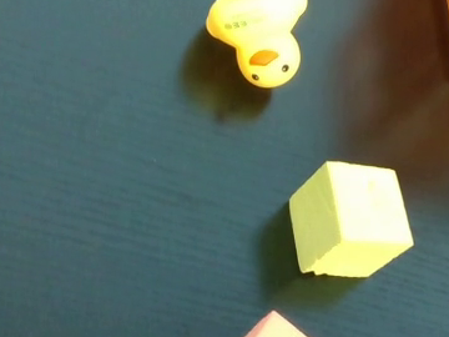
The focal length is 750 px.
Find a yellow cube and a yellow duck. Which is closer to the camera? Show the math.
Yellow cube: at (349, 222), depth ≈ 30.1 cm
Yellow duck: at (256, 16), depth ≈ 34.1 cm
Comparison: 30.1 < 34.1
Answer: yellow cube
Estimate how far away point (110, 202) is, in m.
0.293
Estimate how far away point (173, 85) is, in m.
0.342
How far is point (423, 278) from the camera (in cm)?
35.9
